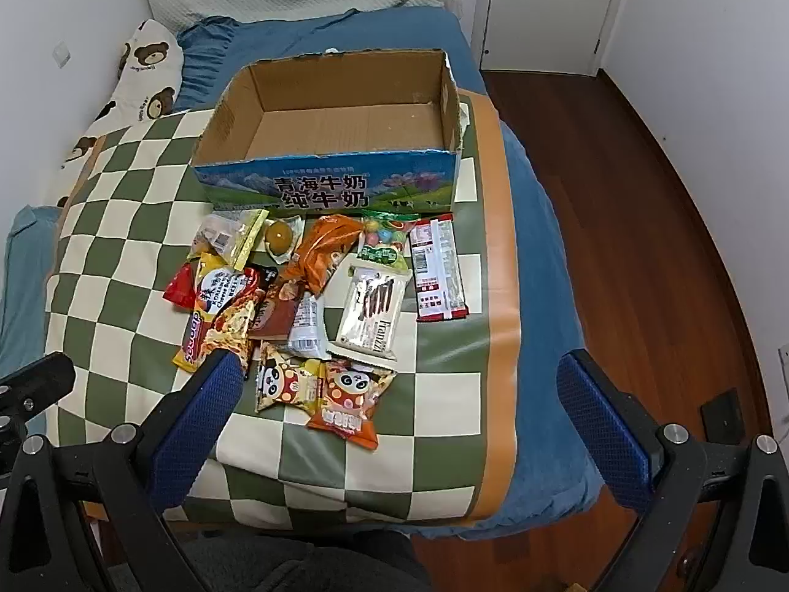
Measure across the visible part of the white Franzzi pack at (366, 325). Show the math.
Physical size ≈ 12.0 cm
Edges: (360, 360), (379, 263)
Apparent size = √((379 − 360)² + (360 − 263)²) = 99 px
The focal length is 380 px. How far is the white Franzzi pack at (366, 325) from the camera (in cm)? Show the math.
Distance = focal length × physical size ÷ apparent size = 380 × 12.0 ÷ 99 = 46.1 cm
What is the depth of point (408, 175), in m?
0.44
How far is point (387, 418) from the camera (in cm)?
40.0
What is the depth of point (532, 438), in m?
0.44
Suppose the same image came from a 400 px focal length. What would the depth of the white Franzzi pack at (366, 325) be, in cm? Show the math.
Distance = focal length × physical size ÷ apparent size = 400 × 12.0 ÷ 99 = 48.5 cm
